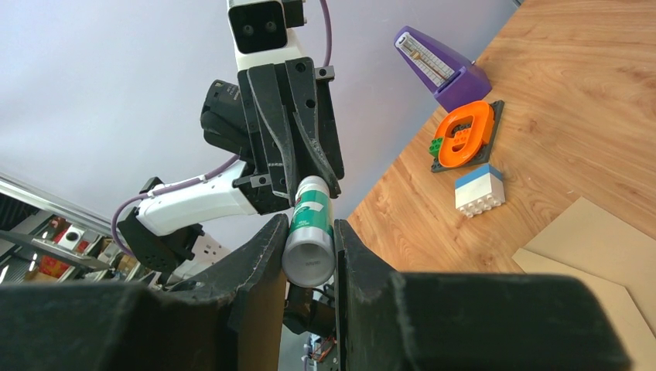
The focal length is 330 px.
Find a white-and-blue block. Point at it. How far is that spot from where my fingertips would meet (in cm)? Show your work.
Where the fingertips would meet: pixel (311, 223), depth ≈ 14.9 cm
White-and-blue block: pixel (479, 185), depth ≈ 50.1 cm
Ahead = object depth − fingertip depth = 50.1 − 14.9 = 35.2 cm
Right of the fingertips ≈ 24.0 cm
Down from the fingertips ≈ -1.5 cm
Total distance = √(ahead² + right² + down²) = √(35.2² + 24.0² + (-1.5)²) = 42.6 cm
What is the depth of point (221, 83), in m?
0.34
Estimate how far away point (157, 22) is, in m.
0.68
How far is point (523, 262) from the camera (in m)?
0.41
